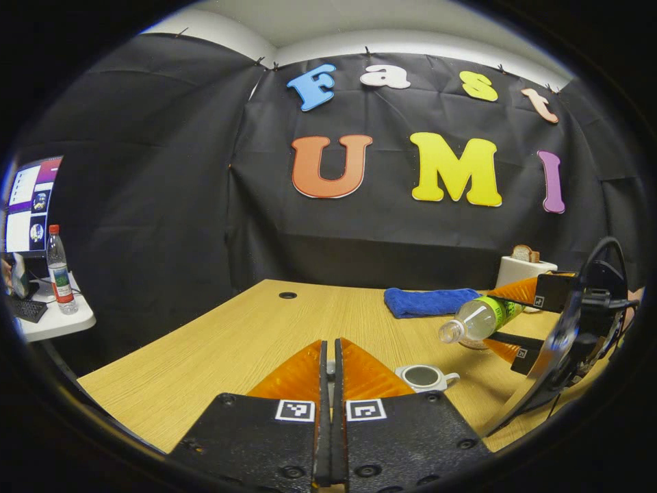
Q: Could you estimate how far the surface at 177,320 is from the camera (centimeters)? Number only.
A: 66.5
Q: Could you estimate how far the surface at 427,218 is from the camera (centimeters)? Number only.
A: 67.5
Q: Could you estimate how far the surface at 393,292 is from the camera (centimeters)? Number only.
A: 59.0
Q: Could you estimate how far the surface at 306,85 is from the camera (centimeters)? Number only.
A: 80.2
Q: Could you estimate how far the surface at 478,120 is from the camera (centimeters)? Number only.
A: 57.6
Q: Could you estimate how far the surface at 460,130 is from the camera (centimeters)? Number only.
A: 61.1
